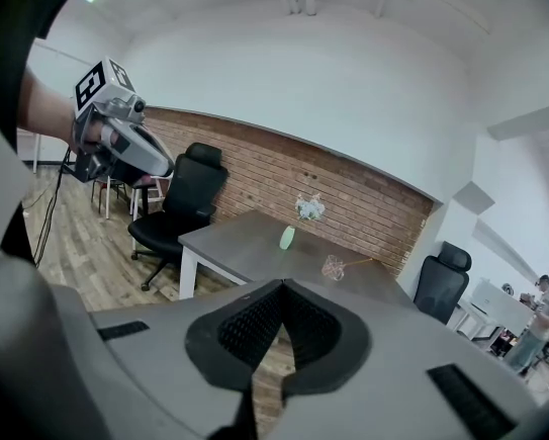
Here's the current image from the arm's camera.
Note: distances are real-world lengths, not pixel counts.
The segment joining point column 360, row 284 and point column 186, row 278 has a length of 33.4 in.
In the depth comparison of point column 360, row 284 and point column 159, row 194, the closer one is point column 360, row 284.
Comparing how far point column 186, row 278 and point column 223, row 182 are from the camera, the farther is point column 223, row 182.
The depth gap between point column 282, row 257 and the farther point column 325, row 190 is 16.3 in.
